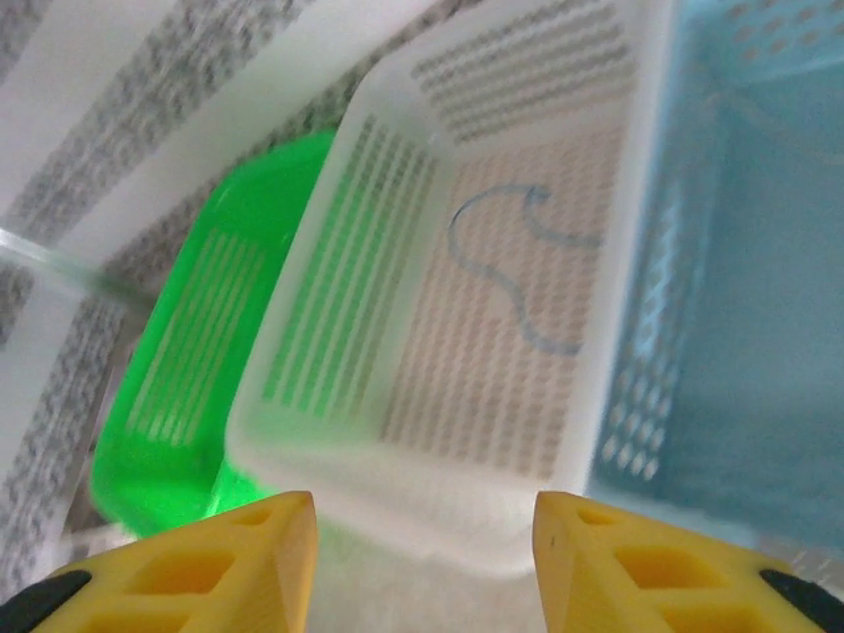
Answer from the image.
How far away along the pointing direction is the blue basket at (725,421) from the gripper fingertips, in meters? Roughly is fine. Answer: About 0.14 m.
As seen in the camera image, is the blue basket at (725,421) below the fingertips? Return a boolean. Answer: False.
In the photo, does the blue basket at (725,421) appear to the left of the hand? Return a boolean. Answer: False
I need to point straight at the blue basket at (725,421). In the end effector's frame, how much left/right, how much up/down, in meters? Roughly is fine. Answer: Right 0.15 m; down 0.08 m.
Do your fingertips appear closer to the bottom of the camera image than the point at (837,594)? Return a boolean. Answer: False.
